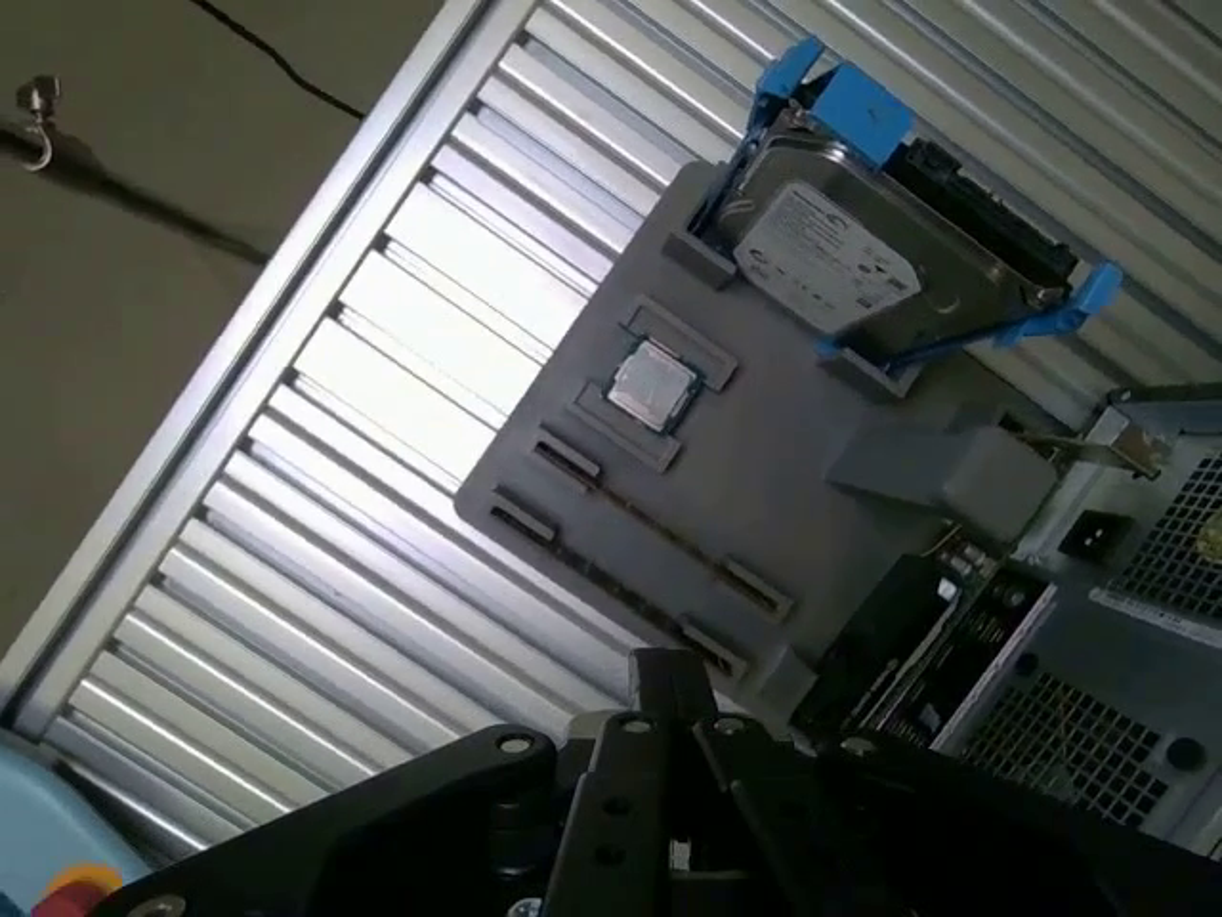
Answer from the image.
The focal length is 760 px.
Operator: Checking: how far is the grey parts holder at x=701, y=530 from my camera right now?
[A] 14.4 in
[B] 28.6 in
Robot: [A] 14.4 in
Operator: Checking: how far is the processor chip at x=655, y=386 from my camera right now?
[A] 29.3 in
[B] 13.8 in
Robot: [B] 13.8 in
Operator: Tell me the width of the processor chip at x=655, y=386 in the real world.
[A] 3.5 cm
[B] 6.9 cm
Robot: [A] 3.5 cm
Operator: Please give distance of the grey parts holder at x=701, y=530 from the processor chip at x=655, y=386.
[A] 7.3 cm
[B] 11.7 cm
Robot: [A] 7.3 cm
